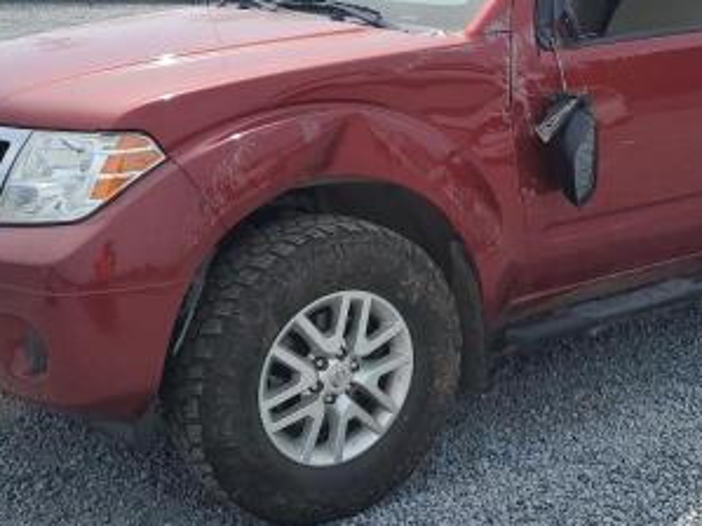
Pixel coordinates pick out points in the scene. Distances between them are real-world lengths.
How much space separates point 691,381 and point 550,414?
0.60 metres

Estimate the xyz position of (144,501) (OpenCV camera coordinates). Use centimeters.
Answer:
(-58, 68, 356)

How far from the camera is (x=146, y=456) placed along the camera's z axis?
383 centimetres

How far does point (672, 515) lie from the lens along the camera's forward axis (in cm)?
330

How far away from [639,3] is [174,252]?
1944 mm

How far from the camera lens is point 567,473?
3593 millimetres

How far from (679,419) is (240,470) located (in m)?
1.57

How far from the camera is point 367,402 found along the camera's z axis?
3.39 meters

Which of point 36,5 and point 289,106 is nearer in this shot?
point 289,106

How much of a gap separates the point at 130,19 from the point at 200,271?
1.45m

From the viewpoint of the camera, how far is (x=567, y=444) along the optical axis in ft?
12.4

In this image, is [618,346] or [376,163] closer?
[376,163]

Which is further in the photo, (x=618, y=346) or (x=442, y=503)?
(x=618, y=346)

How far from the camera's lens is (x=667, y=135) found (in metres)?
3.80

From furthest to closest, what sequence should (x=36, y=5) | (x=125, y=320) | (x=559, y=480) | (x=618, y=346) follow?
(x=36, y=5) > (x=618, y=346) > (x=559, y=480) > (x=125, y=320)

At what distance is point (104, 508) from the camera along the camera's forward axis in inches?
139

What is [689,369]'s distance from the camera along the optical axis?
4.35m

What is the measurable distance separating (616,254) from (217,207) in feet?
4.74

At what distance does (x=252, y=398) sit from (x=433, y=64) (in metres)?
1.06

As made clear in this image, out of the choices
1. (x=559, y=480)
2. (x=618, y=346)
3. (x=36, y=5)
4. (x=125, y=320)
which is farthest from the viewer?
(x=36, y=5)

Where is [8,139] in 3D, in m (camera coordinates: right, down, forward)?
(-0.87, -0.32, 3.15)

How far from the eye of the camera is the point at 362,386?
3335 millimetres

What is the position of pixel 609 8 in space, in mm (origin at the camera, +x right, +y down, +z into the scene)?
(885, -876, 3957)
